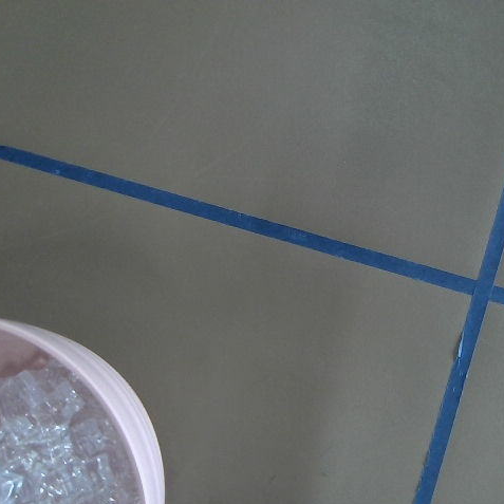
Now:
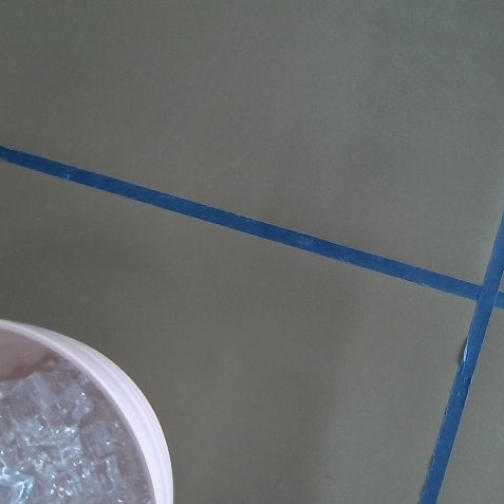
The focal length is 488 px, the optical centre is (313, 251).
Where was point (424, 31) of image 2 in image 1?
[417, 22]
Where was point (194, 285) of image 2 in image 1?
[186, 281]
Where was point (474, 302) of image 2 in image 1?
[470, 297]
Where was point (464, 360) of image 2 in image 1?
[459, 355]
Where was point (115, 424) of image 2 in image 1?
[106, 422]
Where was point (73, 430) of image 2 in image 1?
[63, 428]
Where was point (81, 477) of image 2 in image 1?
[72, 475]
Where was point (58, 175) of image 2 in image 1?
[48, 171]
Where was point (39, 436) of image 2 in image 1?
[29, 435]
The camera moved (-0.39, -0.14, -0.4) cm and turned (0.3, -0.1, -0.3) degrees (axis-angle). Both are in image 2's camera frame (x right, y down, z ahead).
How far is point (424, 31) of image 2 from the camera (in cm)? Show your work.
Match in image 1: (417, 22)
Lens distortion: small
Corrected for the turn = (417, 22) rotated by (-0.3, 0.1, 0.3) degrees = (419, 26)
Parallax in x = 419 - 424 = -5 px, too small to triangulate
Depth: about 32.2 cm
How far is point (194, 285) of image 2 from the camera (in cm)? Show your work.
Match in image 1: (186, 281)
Lens distortion: small
Corrected for the turn = (186, 281) rotated by (-0.3, 0.1, 0.3) degrees = (187, 283)
Parallax in x = 187 - 194 = -7 px, too small to triangulate
Depth: about 32.3 cm
